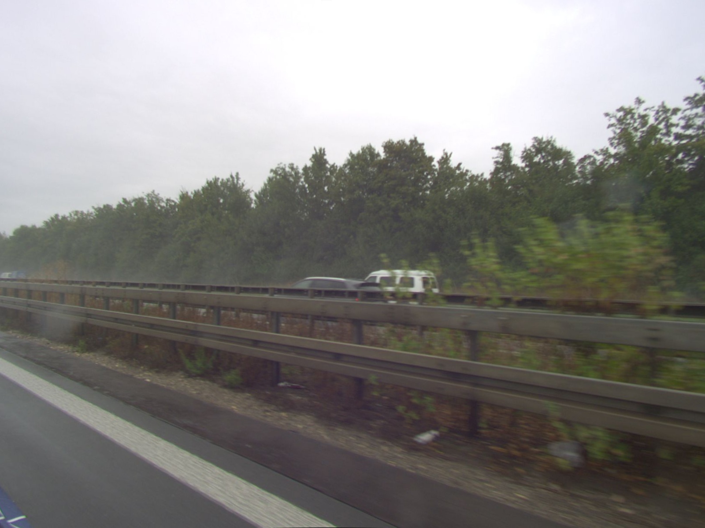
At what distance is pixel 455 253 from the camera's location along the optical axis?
30.6 metres

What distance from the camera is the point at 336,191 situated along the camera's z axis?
3962 cm

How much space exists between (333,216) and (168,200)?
36609mm

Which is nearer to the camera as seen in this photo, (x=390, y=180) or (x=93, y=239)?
(x=390, y=180)

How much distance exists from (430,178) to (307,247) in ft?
44.2

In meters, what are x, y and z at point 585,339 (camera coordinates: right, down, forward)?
(1.75, 0.55, 3.42)

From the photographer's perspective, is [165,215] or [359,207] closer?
[359,207]

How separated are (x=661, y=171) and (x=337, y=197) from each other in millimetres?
26989

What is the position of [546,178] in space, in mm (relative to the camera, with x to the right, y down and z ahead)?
(13637, -5852, 31793)

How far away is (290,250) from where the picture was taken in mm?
42169

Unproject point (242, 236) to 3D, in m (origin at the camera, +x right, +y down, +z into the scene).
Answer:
(-11.92, -2.93, 46.91)

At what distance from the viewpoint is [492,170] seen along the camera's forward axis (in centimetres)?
3403

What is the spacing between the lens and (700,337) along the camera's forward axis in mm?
2941

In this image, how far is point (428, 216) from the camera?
3225 centimetres

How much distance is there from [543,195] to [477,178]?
4.44 metres

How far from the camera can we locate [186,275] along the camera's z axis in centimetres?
4850

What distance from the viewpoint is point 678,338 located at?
9.76 feet

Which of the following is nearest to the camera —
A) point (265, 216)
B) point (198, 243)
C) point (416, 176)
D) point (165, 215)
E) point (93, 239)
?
point (416, 176)

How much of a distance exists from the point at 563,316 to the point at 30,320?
1406cm

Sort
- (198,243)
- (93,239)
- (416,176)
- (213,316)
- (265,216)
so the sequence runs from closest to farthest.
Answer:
(213,316) → (416,176) → (265,216) → (198,243) → (93,239)

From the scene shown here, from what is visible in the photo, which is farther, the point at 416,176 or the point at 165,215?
the point at 165,215

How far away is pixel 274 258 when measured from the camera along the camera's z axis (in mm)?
43206

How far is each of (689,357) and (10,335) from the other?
12390mm
